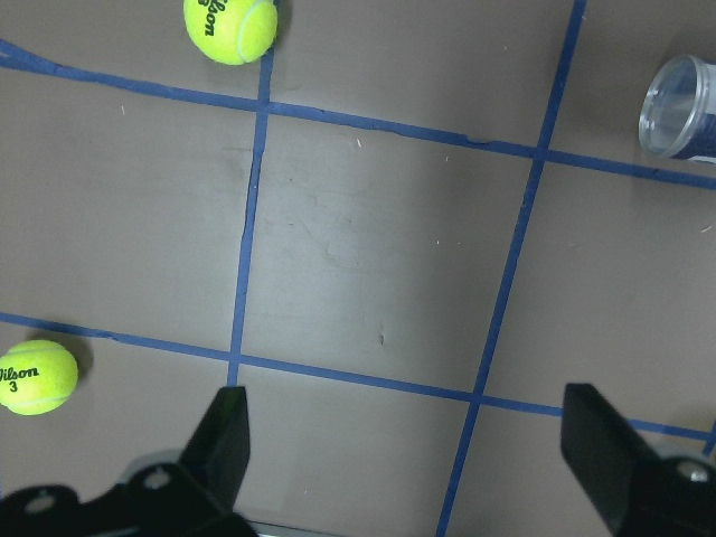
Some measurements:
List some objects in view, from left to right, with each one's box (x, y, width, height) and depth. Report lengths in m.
yellow tennis ball: [0, 340, 78, 75]; 0.458 m
yellow tennis ball: [183, 0, 94, 65]; 0.373 m
clear plastic container: [639, 55, 77, 108]; 0.397 m

